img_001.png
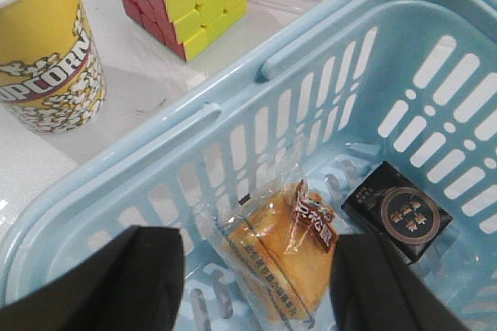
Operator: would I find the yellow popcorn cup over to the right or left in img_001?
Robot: left
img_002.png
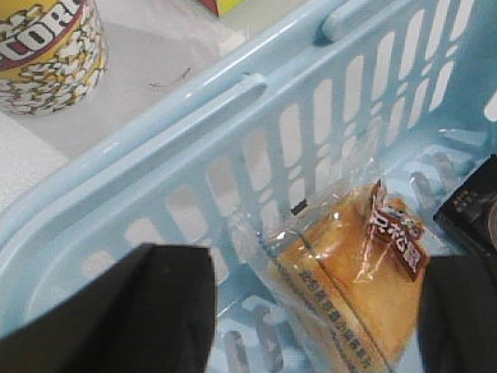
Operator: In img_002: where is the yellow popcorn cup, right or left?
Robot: left
